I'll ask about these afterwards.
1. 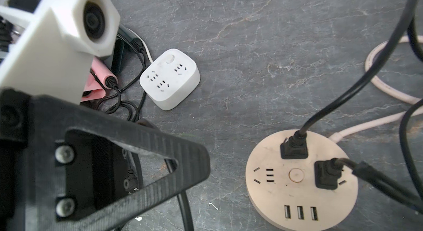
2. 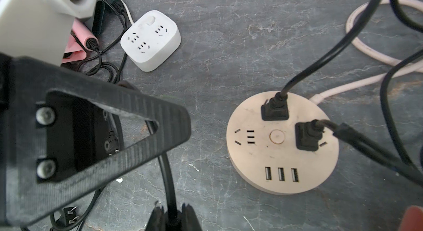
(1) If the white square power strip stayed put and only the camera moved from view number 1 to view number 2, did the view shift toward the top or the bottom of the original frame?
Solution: the bottom
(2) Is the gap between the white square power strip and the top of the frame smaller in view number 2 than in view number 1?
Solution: yes
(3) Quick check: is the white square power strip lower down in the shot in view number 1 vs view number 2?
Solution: yes
